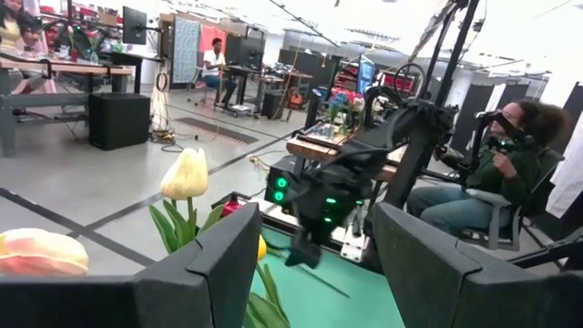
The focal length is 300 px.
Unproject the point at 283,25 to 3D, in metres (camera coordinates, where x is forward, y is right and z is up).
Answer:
(5.487, -0.179, 2.636)

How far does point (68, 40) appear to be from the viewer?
312.3 cm

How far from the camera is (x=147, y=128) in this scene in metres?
3.607

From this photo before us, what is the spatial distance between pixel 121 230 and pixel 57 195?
715 millimetres

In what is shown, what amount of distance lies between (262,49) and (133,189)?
396.1 cm

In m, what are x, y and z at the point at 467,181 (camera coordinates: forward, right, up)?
(1.767, 1.051, -0.092)

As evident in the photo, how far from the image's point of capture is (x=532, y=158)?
1.622 metres

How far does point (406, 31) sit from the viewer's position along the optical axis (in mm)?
4876

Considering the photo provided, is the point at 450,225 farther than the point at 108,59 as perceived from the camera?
No

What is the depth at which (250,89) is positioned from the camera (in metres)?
5.960

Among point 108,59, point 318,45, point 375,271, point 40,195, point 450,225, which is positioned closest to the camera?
point 375,271

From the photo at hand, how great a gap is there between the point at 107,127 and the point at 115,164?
49.0 cm

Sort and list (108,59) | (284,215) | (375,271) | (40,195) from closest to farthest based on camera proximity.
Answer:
(375,271) → (284,215) → (40,195) → (108,59)

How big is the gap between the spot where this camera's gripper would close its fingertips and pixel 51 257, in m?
0.154

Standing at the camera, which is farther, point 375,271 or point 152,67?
point 152,67

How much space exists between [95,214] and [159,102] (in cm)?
261.4

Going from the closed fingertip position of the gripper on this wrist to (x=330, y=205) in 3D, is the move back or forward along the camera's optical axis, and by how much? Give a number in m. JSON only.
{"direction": "forward", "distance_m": 0.369}

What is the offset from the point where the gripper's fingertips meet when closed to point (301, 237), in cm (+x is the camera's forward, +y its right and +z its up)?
(38.8, 0.4, -10.0)

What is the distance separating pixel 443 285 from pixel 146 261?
6.815ft

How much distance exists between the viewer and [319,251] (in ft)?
1.636

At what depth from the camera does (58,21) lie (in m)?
3.133

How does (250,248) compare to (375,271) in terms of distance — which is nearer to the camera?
(250,248)

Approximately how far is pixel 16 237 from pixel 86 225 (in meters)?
2.301

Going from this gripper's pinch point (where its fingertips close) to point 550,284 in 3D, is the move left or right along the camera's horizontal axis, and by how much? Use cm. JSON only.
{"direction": "right", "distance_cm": 2.8}

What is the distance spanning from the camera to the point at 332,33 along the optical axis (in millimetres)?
5277

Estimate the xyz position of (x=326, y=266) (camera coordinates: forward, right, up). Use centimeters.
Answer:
(70.2, 7.9, -23.8)

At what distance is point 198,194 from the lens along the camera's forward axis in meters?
0.282
